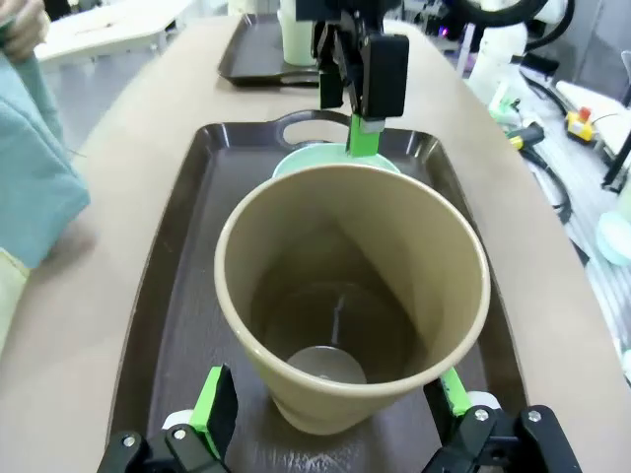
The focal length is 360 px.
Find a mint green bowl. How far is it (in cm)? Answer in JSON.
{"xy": [320, 153], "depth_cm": 32.3}
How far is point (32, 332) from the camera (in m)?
0.24
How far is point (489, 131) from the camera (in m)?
0.48
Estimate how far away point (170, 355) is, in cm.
24.4
